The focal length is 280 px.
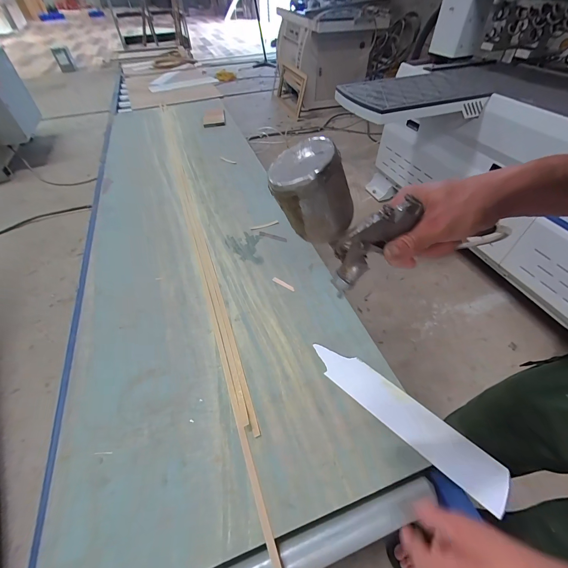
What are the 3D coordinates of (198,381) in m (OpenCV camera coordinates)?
(-0.183, 0.210, 0.597)

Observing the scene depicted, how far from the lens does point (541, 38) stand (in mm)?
1182

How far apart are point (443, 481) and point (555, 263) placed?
1139 millimetres

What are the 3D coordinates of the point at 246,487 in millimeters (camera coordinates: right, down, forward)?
(-64, 352, 478)

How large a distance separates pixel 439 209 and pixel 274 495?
1.615 feet

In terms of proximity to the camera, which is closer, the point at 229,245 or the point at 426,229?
the point at 426,229

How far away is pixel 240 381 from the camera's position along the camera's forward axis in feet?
1.95

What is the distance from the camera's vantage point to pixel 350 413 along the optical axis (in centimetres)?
54.4

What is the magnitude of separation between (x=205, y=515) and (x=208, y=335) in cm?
33.9

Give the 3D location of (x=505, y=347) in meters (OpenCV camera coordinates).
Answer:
(1.021, 0.294, 1.275)

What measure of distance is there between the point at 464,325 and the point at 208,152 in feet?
4.87

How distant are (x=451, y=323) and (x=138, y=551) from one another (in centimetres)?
144.2

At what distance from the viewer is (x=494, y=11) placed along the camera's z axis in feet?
4.56

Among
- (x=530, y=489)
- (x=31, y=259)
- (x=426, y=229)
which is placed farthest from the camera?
(x=31, y=259)

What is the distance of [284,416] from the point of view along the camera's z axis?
547 mm

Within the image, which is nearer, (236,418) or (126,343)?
(236,418)

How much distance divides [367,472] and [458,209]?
45.1 centimetres

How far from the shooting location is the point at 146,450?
512 millimetres

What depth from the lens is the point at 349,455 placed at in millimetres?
497

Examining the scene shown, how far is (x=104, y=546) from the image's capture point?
1.393ft

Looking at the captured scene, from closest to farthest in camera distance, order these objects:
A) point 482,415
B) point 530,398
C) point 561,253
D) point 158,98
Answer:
1. point 530,398
2. point 482,415
3. point 561,253
4. point 158,98

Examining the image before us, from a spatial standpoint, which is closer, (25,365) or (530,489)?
(530,489)

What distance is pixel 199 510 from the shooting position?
0.46 metres
